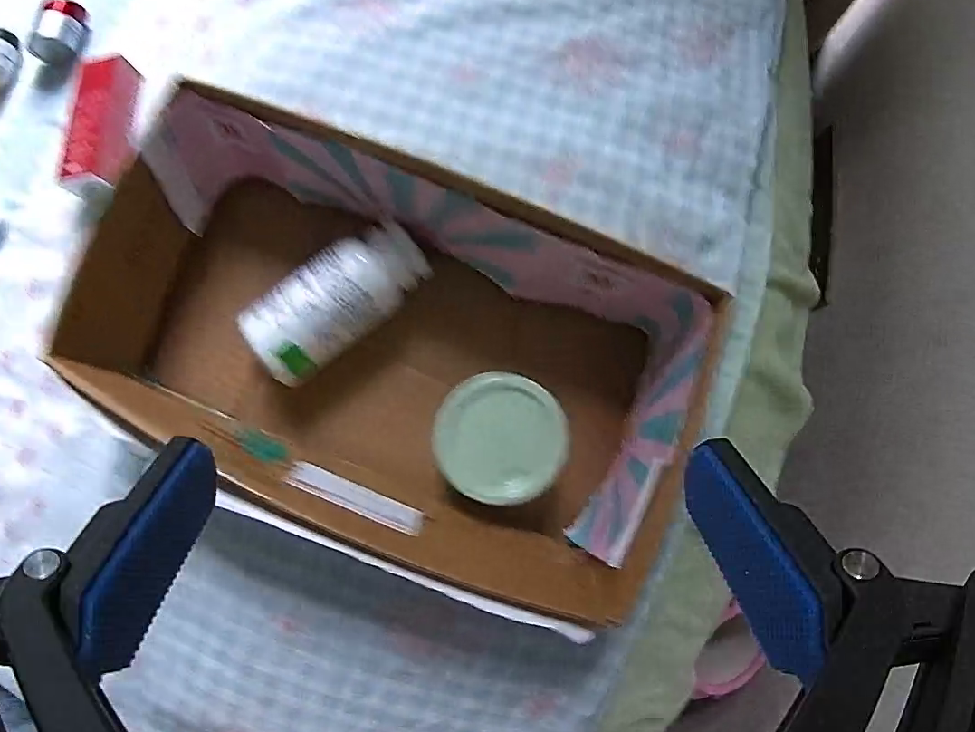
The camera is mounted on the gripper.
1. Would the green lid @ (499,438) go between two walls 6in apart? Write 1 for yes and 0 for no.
1
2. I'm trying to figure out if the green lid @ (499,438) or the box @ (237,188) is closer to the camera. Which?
green lid
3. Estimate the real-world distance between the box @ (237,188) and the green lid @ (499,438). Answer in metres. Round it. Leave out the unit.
0.23
